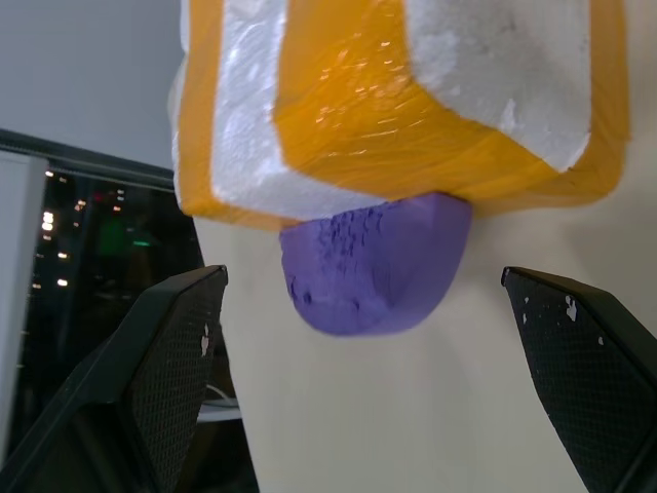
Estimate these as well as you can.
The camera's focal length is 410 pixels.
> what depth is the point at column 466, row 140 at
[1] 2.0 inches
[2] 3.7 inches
[2]
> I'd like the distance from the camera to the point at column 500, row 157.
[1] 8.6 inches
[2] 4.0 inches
[2]
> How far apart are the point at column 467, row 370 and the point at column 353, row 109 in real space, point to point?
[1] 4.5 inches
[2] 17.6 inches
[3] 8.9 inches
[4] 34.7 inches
[1]
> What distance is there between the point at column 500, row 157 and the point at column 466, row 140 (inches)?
0.6 inches
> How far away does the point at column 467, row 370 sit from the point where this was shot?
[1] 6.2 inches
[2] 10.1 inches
[1]
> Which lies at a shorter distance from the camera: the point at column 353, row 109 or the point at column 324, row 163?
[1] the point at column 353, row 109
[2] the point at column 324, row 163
[1]
